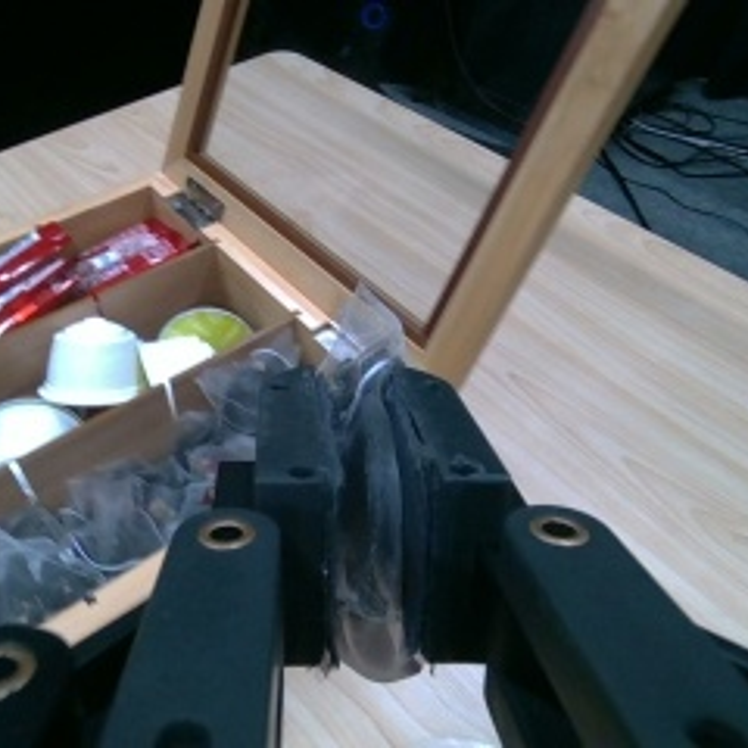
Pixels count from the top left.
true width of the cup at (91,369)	40mm
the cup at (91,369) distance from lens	302mm
